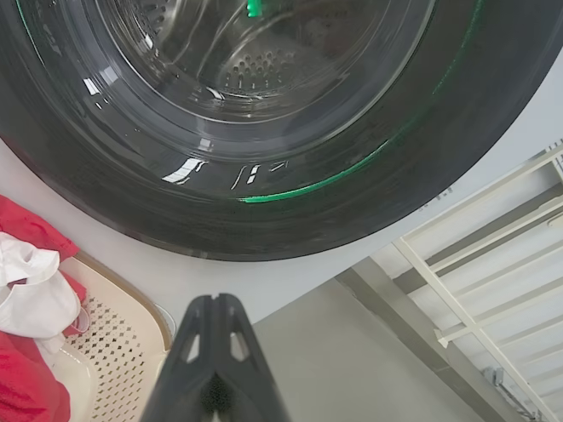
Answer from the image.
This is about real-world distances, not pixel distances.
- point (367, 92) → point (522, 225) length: 149.0 centimetres
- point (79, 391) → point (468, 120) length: 56.6 centimetres
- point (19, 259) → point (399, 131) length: 39.9 centimetres
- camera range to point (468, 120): 39.9 centimetres
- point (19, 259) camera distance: 38.1 centimetres
